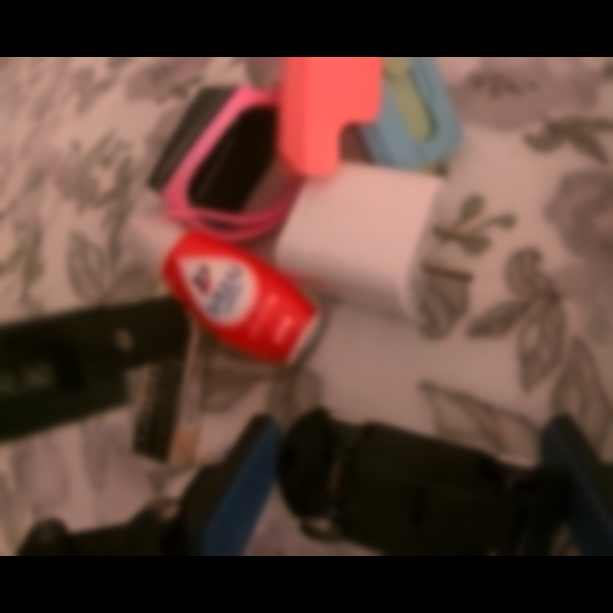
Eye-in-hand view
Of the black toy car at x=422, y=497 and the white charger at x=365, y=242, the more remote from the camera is the white charger.
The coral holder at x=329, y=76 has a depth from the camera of 12.4cm.
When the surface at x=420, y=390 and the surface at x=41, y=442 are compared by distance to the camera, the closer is the surface at x=420, y=390.
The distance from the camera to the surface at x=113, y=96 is 27.3cm.
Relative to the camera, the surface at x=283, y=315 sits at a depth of 13.6cm.
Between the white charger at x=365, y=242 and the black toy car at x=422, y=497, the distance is 7.0cm.
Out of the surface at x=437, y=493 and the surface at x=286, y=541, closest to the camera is the surface at x=437, y=493.
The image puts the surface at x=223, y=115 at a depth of 14.1cm.
